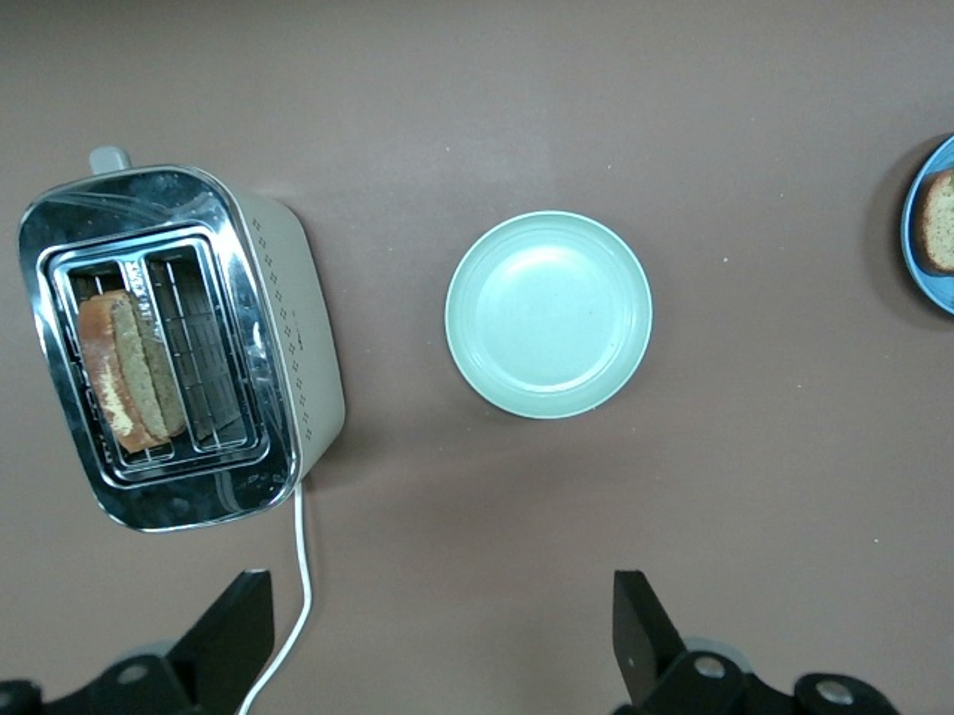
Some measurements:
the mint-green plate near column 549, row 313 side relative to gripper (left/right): right
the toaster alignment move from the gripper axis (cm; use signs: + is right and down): -20.3, -5.0
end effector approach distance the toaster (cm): 24.6
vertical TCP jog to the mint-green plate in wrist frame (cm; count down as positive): -7.6
